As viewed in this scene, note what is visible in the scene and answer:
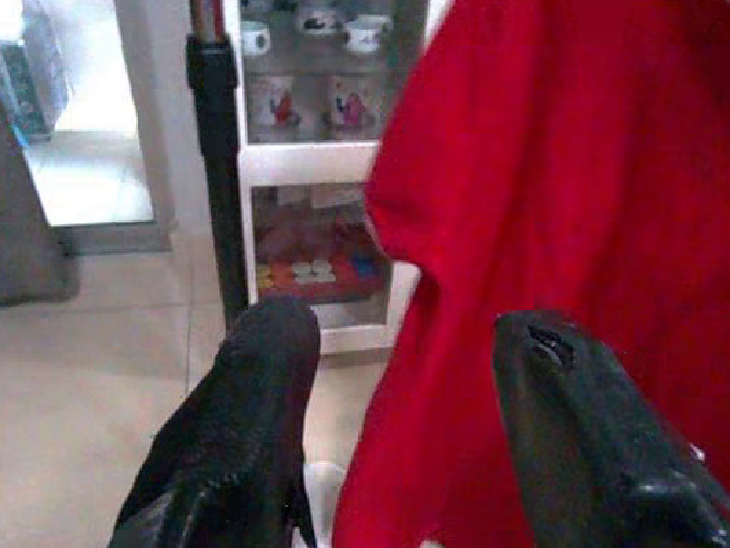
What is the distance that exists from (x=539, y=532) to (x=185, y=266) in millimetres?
1127

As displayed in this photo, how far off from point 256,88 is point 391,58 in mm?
190

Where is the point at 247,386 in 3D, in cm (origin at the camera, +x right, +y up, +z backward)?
(-1.5, -1.4, -6.9)

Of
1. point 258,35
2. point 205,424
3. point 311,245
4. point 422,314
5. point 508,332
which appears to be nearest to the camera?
point 205,424

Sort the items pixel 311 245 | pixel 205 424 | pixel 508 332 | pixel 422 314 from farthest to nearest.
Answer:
pixel 311 245 → pixel 422 314 → pixel 508 332 → pixel 205 424

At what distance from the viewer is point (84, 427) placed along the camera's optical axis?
2.755ft

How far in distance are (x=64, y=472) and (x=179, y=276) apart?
0.438 meters

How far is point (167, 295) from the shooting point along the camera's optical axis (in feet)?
3.575

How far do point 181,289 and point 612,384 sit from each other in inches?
43.56

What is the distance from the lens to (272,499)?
0.064 m

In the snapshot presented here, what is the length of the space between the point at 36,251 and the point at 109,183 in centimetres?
20.9

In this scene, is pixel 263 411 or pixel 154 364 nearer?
pixel 263 411

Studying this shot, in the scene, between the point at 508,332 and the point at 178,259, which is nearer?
the point at 508,332

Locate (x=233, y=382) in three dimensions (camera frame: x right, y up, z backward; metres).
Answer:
(-0.017, -0.014, -0.070)

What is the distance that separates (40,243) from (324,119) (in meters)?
0.547

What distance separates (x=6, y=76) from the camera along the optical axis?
92.2cm

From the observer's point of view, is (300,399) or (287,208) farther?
(287,208)

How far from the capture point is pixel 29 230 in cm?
92.9

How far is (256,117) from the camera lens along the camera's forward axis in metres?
0.769

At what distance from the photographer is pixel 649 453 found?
0.199ft

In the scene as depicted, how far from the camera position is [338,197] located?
33.88 inches

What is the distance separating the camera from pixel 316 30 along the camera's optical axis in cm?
74.5

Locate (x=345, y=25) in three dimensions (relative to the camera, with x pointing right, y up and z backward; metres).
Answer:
(-0.027, 0.334, -0.755)
